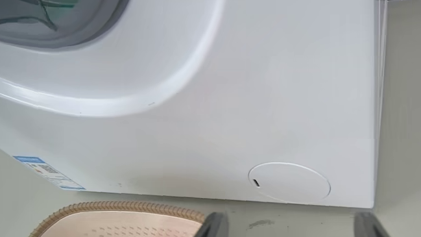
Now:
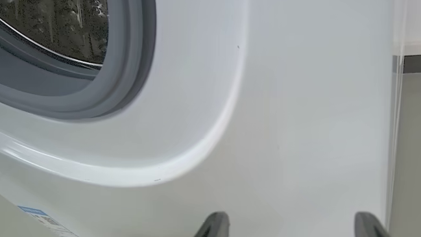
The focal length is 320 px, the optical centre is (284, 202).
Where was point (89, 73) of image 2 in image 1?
[69, 2]
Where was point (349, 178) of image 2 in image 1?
[336, 77]
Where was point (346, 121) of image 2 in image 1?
[329, 10]
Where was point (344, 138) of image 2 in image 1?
[329, 30]
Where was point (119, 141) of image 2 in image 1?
[108, 67]
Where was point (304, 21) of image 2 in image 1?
out of view
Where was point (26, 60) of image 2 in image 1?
out of view
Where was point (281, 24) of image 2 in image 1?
out of view
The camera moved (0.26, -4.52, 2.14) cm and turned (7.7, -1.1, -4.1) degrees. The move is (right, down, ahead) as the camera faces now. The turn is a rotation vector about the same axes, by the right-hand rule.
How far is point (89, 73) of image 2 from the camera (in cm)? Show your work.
Same point in image 1: (69, 2)
Lens distortion: too large to triangulate
Depth by eye ≈ 35.7 cm
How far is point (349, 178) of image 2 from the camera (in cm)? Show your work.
Same point in image 1: (336, 77)
Lens distortion: small
With the camera's turn undone = (336, 77) rotated by (-7.7, 1.1, 4.1) degrees = (347, 128)
Parallax in y = 128 - 178 = -50 px
Pixels from centre = 128 - 202 = -74 px
Depth = (focal length * move down - pixels from centre * move ahead) / parallax = (320 * (-4.52) - (-74) * 2.14) / (-50) = (-1446.4 - (-158.36)) / (-50) = -1288.04 / (-50) = 25.8 cm
